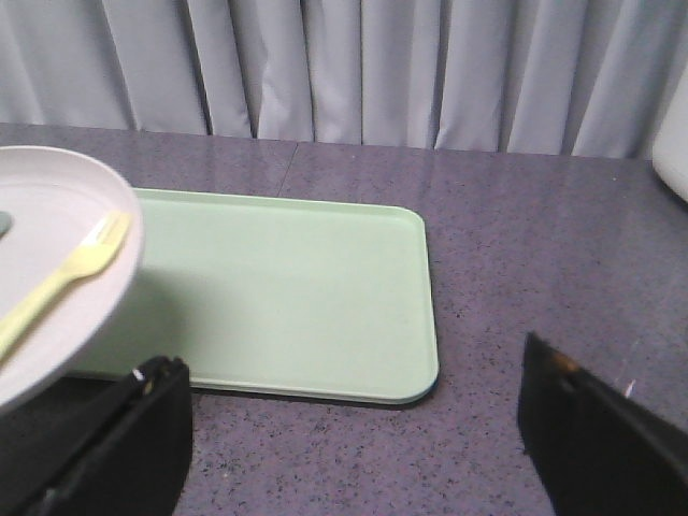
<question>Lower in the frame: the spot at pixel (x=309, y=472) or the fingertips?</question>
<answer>the spot at pixel (x=309, y=472)</answer>
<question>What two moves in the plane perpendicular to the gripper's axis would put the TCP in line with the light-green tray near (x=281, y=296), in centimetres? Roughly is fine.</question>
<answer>6 centimetres left; 13 centimetres down</answer>
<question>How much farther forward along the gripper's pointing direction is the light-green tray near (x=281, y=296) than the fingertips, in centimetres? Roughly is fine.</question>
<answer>31 centimetres</answer>
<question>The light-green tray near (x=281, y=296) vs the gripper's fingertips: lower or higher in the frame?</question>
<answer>higher</answer>
